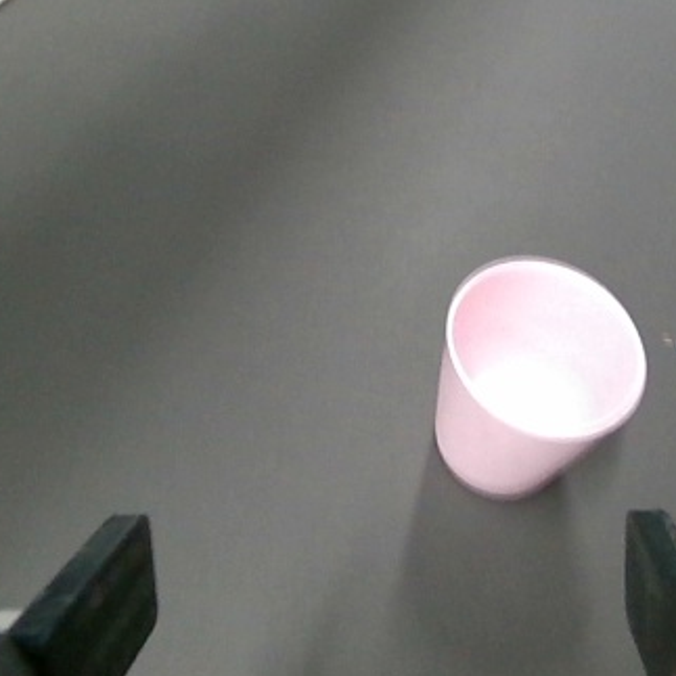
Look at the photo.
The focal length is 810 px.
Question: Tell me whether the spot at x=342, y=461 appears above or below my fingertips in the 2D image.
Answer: The spot at x=342, y=461 appears above the fingertips in the 2D image.

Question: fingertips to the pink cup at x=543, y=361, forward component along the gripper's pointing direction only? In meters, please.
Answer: Roughly 0.185 m.

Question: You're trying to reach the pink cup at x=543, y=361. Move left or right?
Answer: I'm going with right.

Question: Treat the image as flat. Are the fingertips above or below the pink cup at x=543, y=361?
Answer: In the image, the fingertips are below the pink cup at x=543, y=361.

